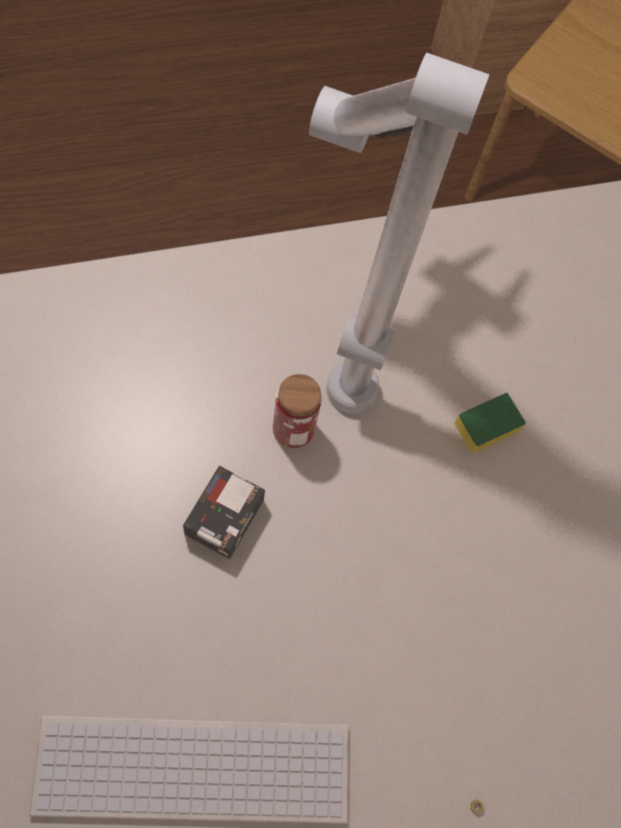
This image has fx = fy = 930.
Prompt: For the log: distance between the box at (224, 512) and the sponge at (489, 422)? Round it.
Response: 0.5 metres.

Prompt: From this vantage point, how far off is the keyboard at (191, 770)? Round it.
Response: 1.3 metres.

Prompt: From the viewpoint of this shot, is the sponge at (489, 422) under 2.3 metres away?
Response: Yep.

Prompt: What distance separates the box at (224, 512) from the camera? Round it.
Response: 1.4 metres.

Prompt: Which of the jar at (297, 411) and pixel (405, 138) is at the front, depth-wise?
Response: The jar at (297, 411).

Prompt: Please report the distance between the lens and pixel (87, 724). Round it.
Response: 1.3 metres.

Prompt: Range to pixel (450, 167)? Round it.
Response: 2.7 metres.

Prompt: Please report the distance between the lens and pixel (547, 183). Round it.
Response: 2.7 metres.

